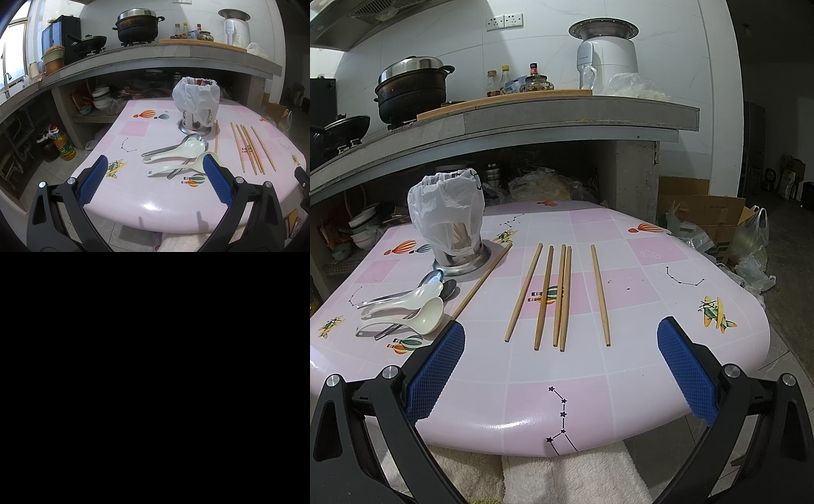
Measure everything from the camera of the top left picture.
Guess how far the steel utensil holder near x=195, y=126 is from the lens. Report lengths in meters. Close to 0.368 meters.
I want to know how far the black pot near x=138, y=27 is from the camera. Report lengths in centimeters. Close to 52.3 centimeters.
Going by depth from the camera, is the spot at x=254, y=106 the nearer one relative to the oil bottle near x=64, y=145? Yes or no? yes
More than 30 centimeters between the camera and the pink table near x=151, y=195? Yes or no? no
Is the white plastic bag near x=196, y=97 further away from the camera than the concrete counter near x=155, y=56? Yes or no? no
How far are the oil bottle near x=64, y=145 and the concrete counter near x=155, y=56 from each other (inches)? The distance is about 40.3 inches.
